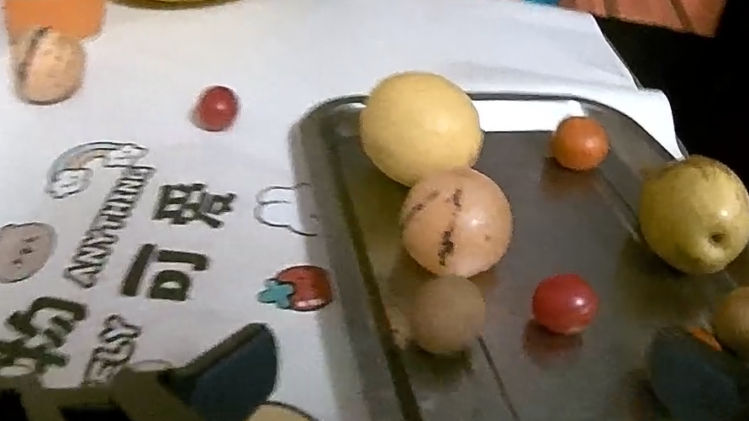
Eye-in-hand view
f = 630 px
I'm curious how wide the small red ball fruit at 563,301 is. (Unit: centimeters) Maybe 2.5 cm.
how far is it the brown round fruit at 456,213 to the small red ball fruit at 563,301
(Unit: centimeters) 5.4 cm
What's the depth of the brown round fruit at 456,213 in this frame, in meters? The brown round fruit at 456,213 sits about 0.243 m away.
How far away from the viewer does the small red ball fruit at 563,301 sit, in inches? The depth is 9.2 in.
